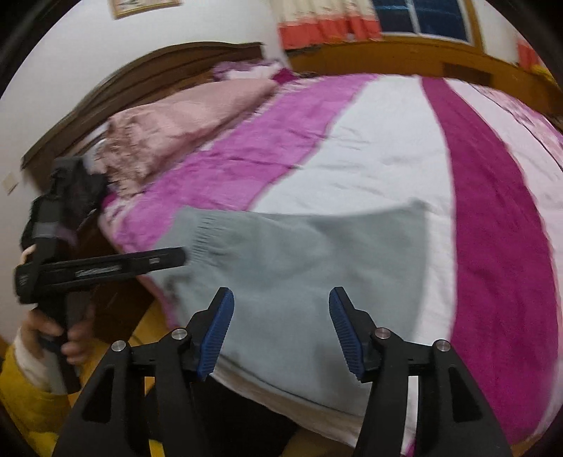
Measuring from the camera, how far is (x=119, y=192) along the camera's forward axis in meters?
0.61

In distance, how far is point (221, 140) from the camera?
0.66 m

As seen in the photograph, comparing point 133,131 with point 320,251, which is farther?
point 133,131

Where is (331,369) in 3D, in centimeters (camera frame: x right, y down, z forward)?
(4.0, 10.6, 14.5)

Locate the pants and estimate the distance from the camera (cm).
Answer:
(317, 257), 22.6 cm

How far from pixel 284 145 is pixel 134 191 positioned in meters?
0.50

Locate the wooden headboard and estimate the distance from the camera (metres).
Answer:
[141,91], 0.862 metres

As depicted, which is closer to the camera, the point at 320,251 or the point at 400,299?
the point at 400,299

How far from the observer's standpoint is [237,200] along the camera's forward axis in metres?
0.35

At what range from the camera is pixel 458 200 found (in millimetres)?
215

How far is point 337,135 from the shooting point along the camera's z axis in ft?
1.48

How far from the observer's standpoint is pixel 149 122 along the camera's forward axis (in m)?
0.56

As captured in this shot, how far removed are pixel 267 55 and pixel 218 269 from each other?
236.0 cm

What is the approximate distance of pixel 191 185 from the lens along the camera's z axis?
0.47m

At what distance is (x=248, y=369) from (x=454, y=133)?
56.8cm

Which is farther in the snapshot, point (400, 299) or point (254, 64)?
point (254, 64)

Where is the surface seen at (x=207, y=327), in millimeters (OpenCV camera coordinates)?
(-31, 38, 82)

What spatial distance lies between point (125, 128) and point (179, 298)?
76.2 cm

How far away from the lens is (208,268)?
0.841 feet
